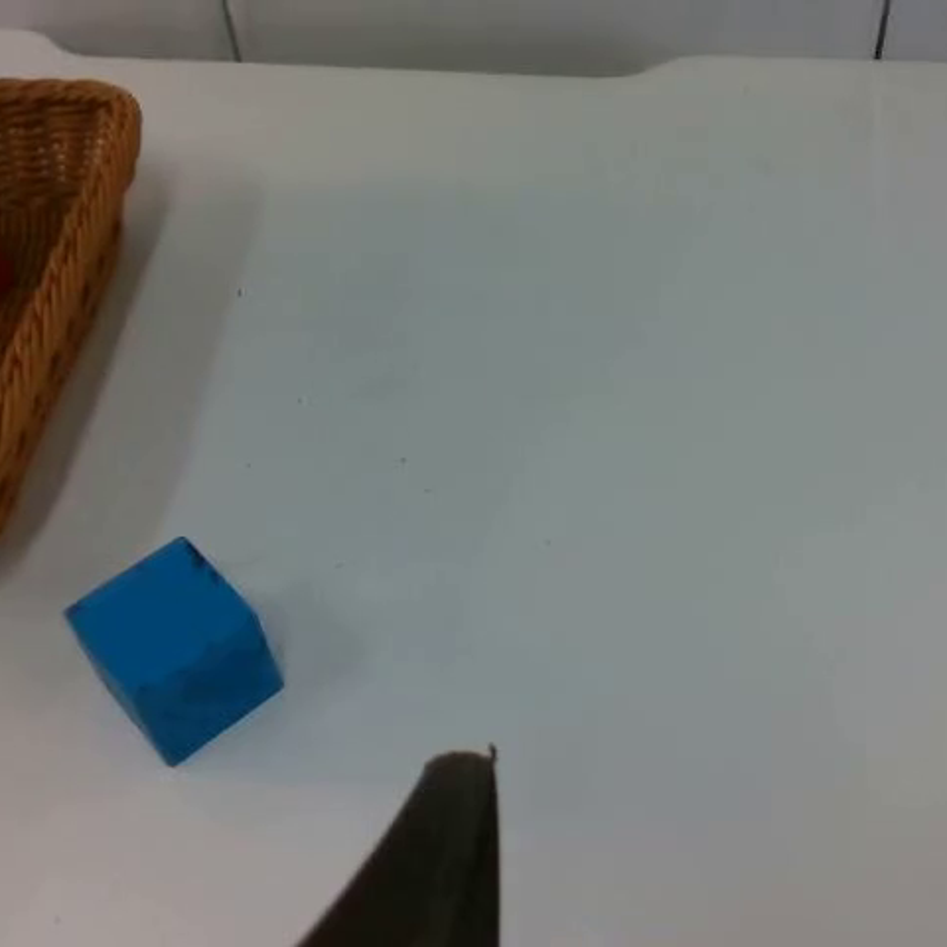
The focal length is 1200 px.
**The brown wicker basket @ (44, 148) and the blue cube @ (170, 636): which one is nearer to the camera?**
The blue cube, by the look of it.

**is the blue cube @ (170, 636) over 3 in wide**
No

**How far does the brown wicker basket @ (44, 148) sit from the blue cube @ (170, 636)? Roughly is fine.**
Just about 33 cm.

